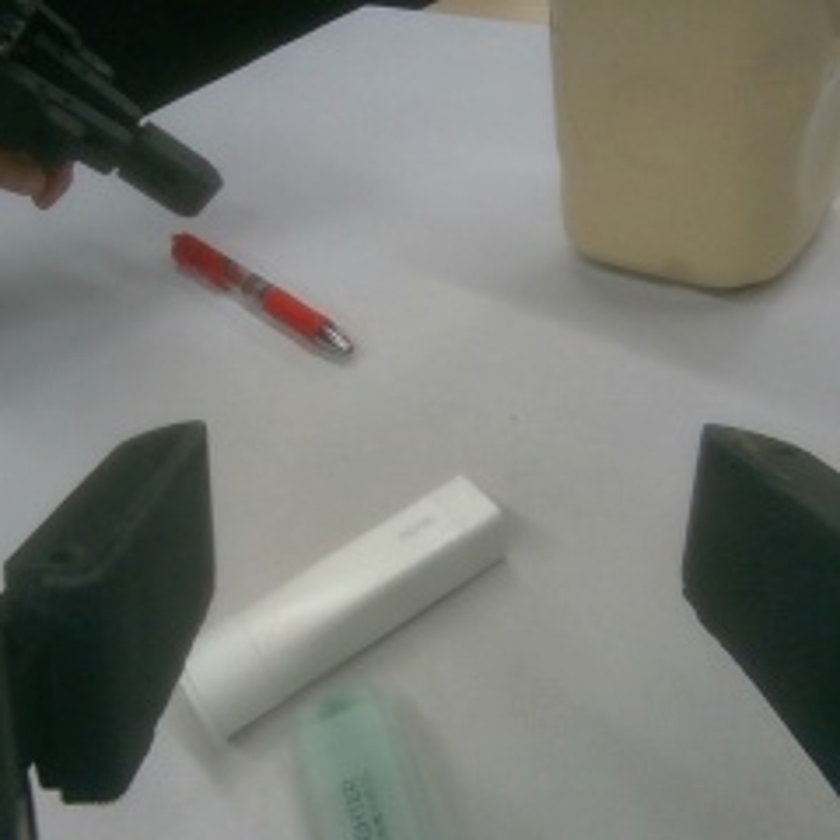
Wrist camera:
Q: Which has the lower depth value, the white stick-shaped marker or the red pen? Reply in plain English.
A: The nearer one is the white stick-shaped marker.
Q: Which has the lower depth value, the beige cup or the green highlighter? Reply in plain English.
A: The nearer one is the green highlighter.
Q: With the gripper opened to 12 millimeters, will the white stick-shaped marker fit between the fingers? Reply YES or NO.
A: NO.
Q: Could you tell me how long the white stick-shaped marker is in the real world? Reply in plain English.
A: close to 88 millimeters
